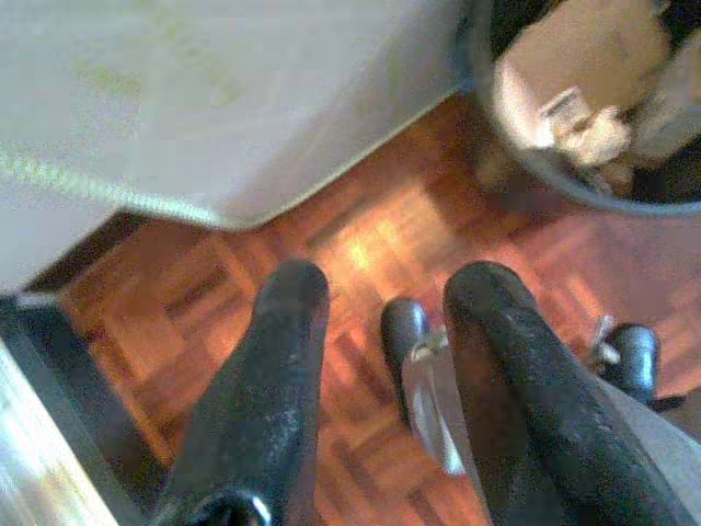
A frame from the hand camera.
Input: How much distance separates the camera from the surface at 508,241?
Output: 0.619 m
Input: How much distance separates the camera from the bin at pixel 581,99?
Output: 0.436 m
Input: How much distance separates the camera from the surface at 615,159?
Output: 0.467 m
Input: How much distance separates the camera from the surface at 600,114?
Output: 0.444 m
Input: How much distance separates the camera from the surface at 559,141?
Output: 0.451 m
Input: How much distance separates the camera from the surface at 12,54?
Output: 0.181 m
